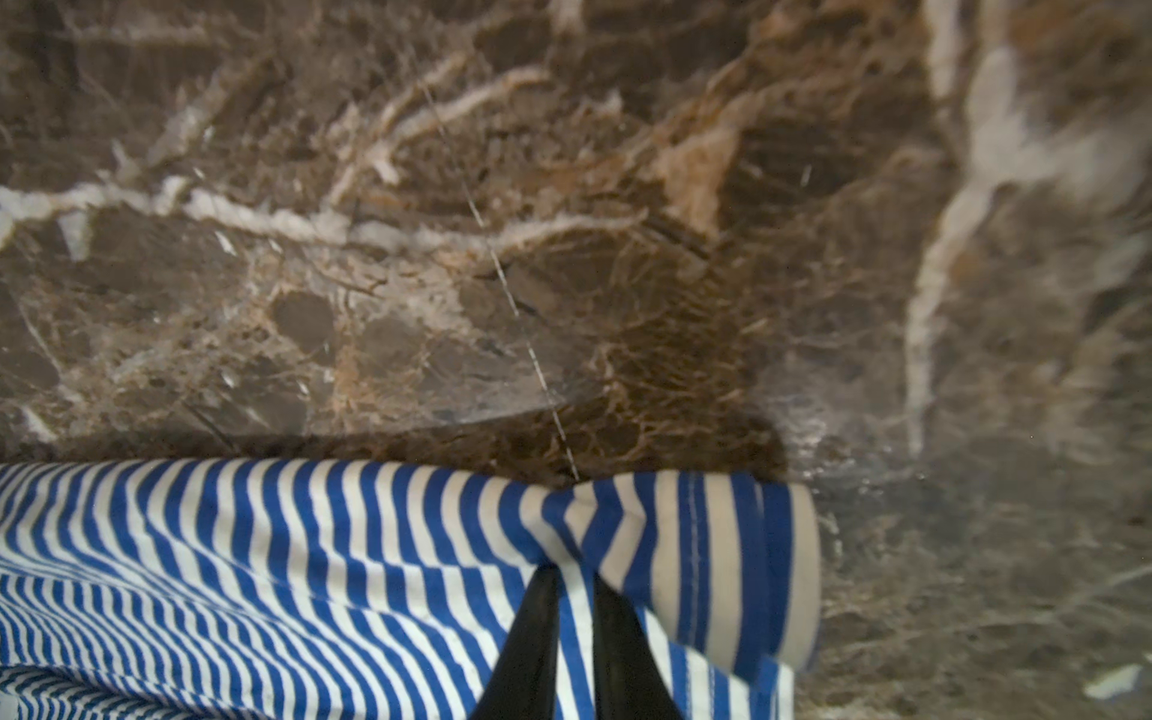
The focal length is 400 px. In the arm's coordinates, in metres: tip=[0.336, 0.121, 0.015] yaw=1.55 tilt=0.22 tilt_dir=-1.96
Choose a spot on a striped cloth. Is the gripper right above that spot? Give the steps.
Striped cloth: pixel (210, 588)
Where the gripper would land: (577, 588)
Error right in the picture ~ -0.118 m
Error up in the picture ~ -0.029 m
Picture right, in the arm's axes = (cos(yaw), sin(yaw)) = (cos(1.55), sin(1.55)) = (0.021, 1.000)
Picture up, in the arm's axes = (-sin(yaw), cos(yaw)) = (-1.000, 0.021)
Move = error right * picture right + error up * picture up = -0.118 * (0.021, 1.000) + (-0.029) * (-1.000, 0.021) = (0.027, -0.119) m
Goal = tip + move = (0.336, 0.121) + (0.027, -0.119) = (0.363, 0.002) m
Length of the move = sqrt(0.027**2 + (-0.119)**2) = 0.122 m
Lined up (within 0.02 m)? 0.122 >= 0.02, so no
